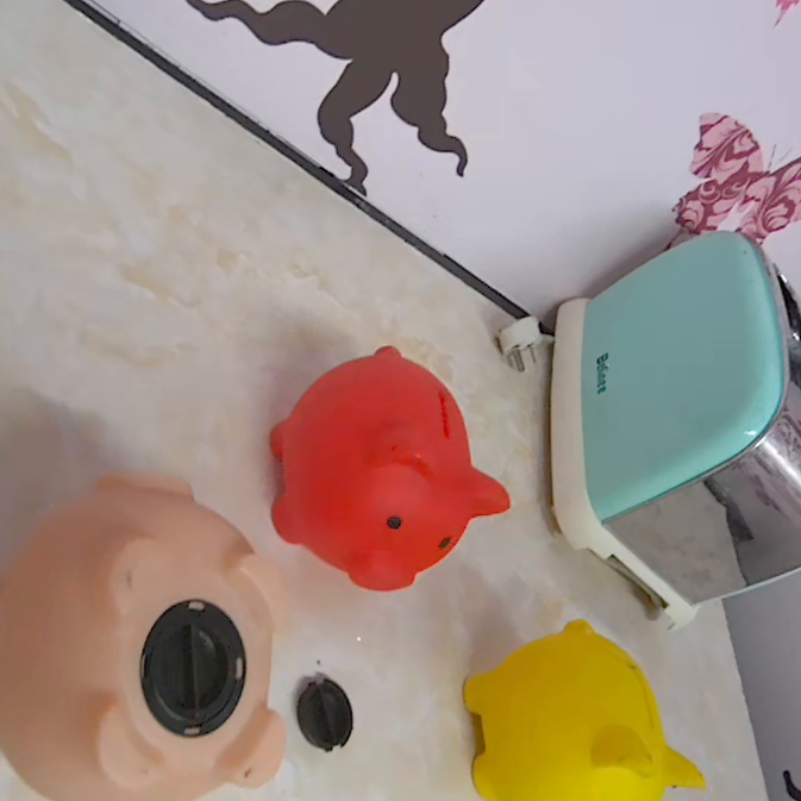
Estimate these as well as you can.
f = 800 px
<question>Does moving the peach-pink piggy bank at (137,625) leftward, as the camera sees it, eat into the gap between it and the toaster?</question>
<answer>no</answer>
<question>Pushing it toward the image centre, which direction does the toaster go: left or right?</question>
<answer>left</answer>
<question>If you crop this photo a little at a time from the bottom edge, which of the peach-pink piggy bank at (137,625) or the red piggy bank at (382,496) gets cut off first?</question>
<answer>the peach-pink piggy bank</answer>
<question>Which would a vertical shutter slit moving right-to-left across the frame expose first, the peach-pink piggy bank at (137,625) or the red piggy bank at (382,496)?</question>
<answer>the red piggy bank</answer>
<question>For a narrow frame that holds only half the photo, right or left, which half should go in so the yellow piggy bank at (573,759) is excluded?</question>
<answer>left</answer>
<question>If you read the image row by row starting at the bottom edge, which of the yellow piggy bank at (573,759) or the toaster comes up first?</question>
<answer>the yellow piggy bank</answer>
